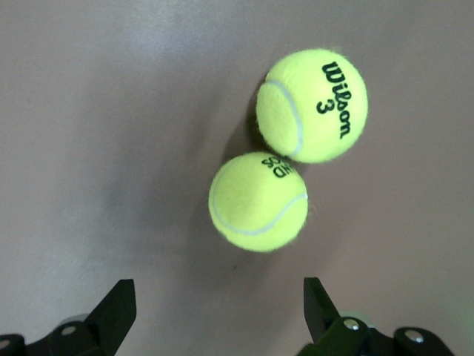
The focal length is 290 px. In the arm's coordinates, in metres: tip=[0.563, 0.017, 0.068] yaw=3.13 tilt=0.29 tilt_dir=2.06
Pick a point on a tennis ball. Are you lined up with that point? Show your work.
Tennis ball: pixel (257, 193)
Where the gripper would land: (210, 218)
Error right in the picture ≈ 0.026 m
Error up in the picture ≈ 0.044 m
Picture right, in the arm's axes = (cos(yaw), sin(yaw)) = (cos(3.13), sin(3.13)) = (-1.000, 0.012)
Picture up, in the arm's axes = (-sin(yaw), cos(yaw)) = (-0.012, -1.000)
Move = error right * picture right + error up * picture up = 0.026 * (-1.000, 0.012) + 0.044 * (-0.012, -1.000) = (-0.027, -0.044) m
Target = tip + move = (0.563, 0.017) + (-0.027, -0.044) = (0.536, -0.027) m
Distance to move = sqrt((-0.027)^2 + (-0.044)^2) = 0.052 m
Lined up (within 0.02 m)? 0.052 >= 0.02, so no
